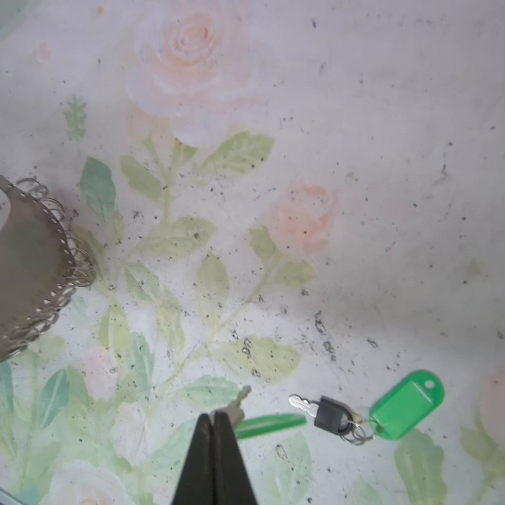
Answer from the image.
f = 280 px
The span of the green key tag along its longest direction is five centimetres.
